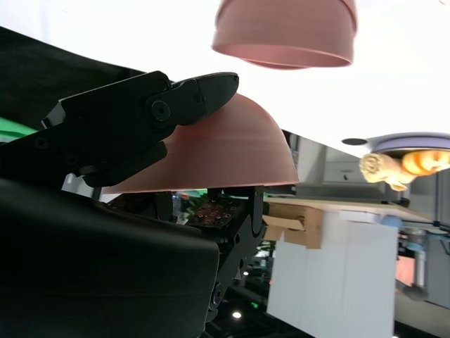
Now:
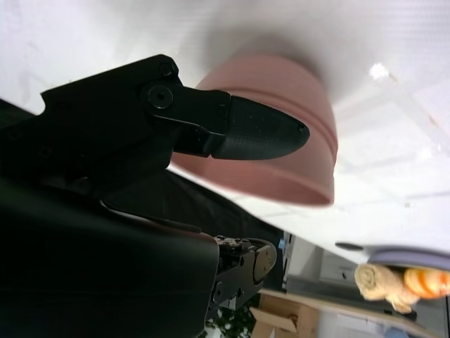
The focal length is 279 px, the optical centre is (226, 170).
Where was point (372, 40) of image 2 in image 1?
out of view
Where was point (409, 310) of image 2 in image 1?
[405, 189]
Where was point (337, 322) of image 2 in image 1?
[339, 217]
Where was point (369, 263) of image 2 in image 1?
[372, 152]
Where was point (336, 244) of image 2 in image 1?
[342, 141]
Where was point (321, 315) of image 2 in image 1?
[325, 214]
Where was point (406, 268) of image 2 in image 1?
[404, 153]
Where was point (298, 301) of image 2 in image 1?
[304, 204]
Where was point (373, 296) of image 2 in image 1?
[375, 179]
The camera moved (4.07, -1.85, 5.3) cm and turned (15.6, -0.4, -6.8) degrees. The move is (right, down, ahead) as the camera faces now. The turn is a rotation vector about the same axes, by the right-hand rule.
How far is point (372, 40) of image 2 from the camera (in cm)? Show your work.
In image 1: out of view, so can't triangulate
Estimated depth ~ 18.0 cm
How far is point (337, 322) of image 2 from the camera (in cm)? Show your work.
In image 1: (339, 217)
Lens distortion: small
With the camera's turn undone = (339, 217) rotated by (-15.6, 0.4, 6.8) degrees = (341, 316)
Shift in y = 316 - 322 = -6 px, too small to triangulate
Estimated depth ~ 177.7 cm
